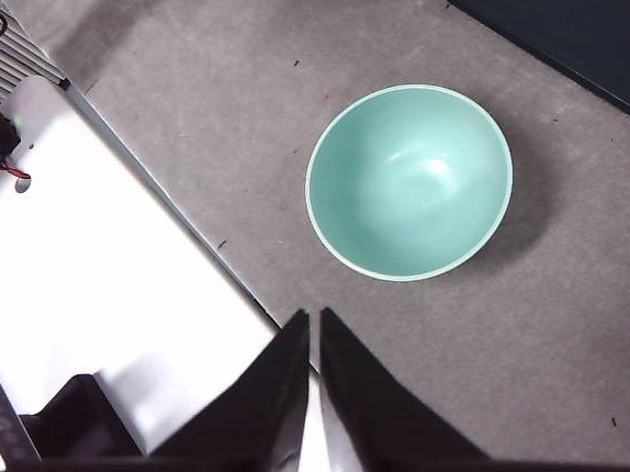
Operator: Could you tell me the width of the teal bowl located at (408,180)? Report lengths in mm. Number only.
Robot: 116
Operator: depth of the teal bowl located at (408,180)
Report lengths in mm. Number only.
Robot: 335
